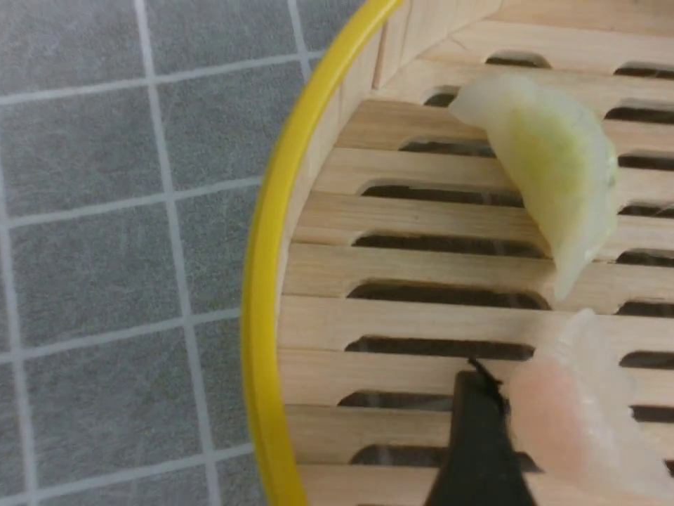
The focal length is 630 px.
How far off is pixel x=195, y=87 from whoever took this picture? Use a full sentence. The camera depth at pixel x=195, y=87 is 21.1 centimetres.
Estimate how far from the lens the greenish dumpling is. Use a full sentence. Seen from the camera, the greenish dumpling lies at a depth of 15.8 centimetres.
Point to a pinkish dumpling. x=572, y=415
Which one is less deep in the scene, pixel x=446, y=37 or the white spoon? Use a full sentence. This image doesn't seem to have a white spoon in it.
